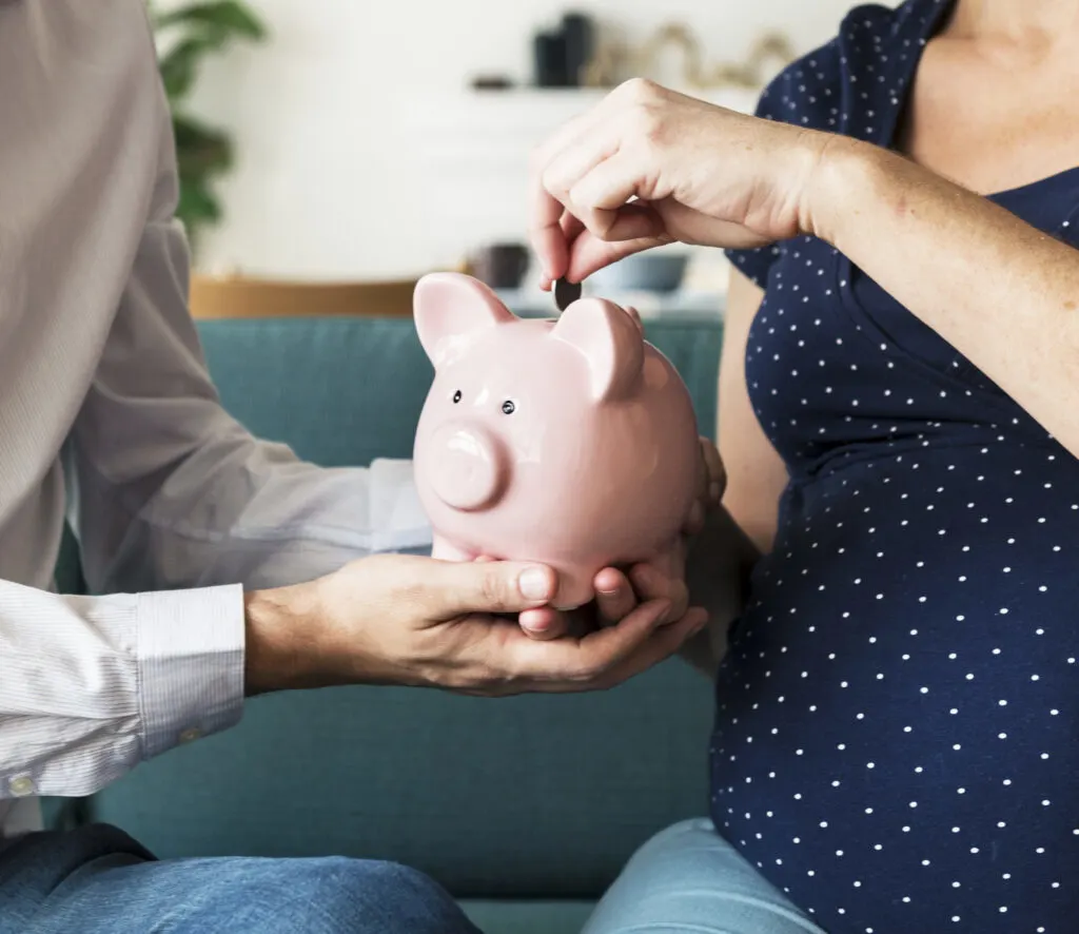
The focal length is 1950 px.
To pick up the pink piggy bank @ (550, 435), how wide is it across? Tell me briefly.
13.7 cm, roughly.
